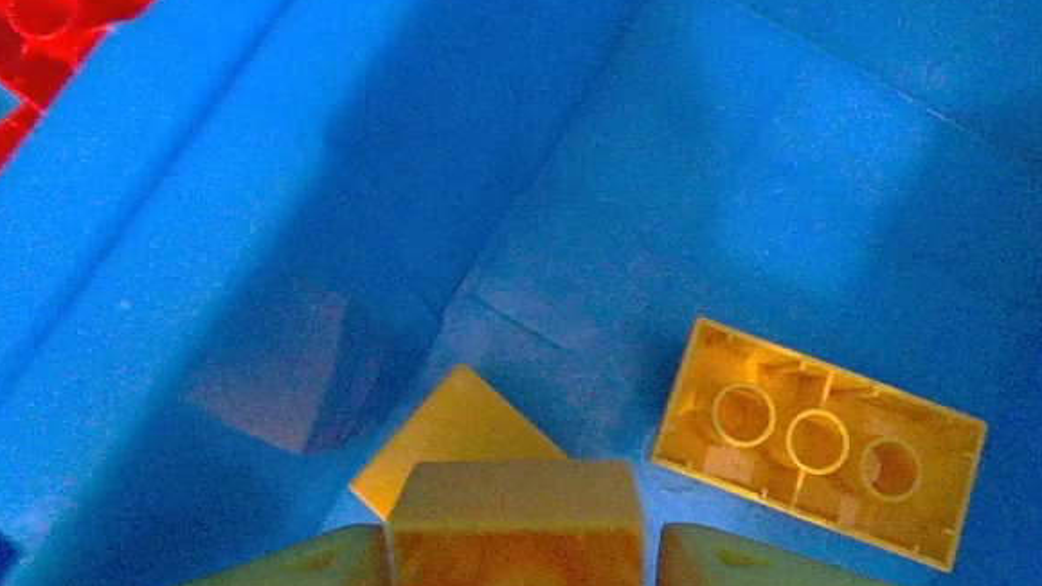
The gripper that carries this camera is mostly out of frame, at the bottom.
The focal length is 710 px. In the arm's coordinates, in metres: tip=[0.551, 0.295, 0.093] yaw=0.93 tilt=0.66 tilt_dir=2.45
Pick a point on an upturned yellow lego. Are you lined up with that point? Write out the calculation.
Upturned yellow lego: at (819, 439)
Where the gripper would land, going straight down: (522, 559)
Gap right in the picture ≈ 0.065 m
Gap up in the picture ≈ 0.016 m
Picture right, in the arm's axes = (cos(yaw), sin(yaw)) = (cos(0.93), sin(0.93)) = (0.598, 0.802)
Picture up, in the arm's axes = (-sin(yaw), cos(yaw)) = (-0.802, 0.598)
Move = gap right * picture right + gap up * picture up = 0.065 * (0.598, 0.802) + 0.016 * (-0.802, 0.598) = (0.026, 0.062) m
New position = tip + move = (0.551, 0.295) + (0.026, 0.062) = (0.577, 0.357) m
Length of the move = sqrt(0.026^2 + 0.062^2) = 0.067 m
Lined up (within 0.02 m)? 0.067 >= 0.02, so no
